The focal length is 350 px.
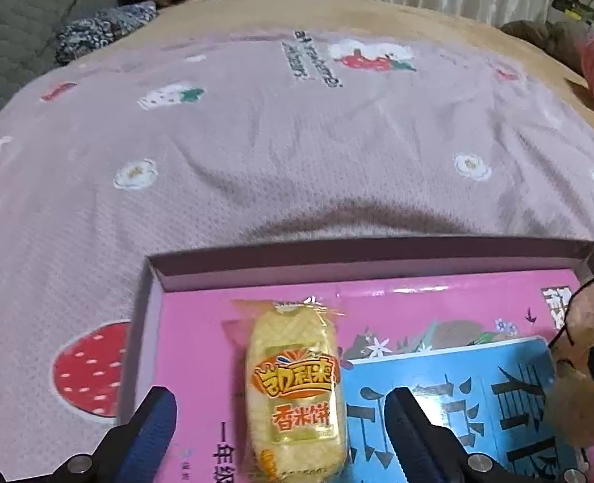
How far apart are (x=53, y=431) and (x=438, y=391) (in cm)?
20.0

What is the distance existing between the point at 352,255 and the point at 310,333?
5.8 centimetres

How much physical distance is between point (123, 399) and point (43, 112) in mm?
435

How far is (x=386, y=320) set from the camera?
178 millimetres

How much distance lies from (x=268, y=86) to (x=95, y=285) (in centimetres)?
27.6

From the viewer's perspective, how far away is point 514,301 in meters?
0.188

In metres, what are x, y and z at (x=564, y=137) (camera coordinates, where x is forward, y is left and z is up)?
(0.347, -0.347, 0.153)

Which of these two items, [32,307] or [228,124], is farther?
[228,124]

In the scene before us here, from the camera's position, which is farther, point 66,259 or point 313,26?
point 313,26

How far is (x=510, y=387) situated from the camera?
0.152 meters

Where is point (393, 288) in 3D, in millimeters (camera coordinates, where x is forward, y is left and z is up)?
(191, -55, -25)

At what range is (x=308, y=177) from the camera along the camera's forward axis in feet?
0.802

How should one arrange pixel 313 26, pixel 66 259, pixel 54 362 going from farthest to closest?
pixel 313 26 → pixel 66 259 → pixel 54 362

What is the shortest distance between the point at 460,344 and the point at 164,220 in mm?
194

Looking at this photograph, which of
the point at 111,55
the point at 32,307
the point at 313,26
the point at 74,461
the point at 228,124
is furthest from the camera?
the point at 313,26

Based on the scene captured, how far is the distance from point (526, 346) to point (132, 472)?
0.205 meters

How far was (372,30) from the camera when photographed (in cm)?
64.4

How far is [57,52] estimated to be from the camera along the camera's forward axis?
2.202ft

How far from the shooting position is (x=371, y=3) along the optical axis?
97.0 centimetres

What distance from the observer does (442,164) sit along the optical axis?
266mm

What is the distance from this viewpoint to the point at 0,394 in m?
0.135

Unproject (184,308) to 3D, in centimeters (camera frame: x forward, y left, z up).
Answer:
(17.8, 6.0, -3.5)

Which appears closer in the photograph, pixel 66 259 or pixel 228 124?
pixel 66 259
